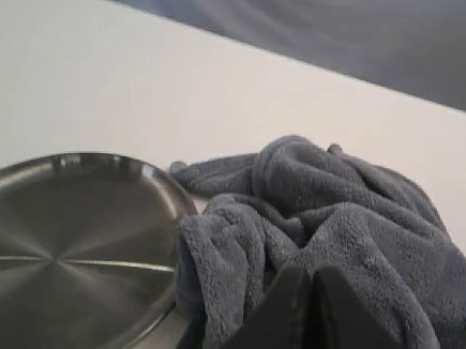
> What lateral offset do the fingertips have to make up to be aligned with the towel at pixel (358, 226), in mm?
Close to 44 mm right.
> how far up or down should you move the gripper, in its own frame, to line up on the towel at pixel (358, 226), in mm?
The gripper should go 101 mm down.
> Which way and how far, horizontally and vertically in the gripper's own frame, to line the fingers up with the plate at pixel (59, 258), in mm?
It's 224 mm left and 164 mm down in the gripper's frame.
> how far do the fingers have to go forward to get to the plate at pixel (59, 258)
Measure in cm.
34 cm or so.
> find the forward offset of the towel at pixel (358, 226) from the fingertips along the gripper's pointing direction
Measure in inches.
11 in.
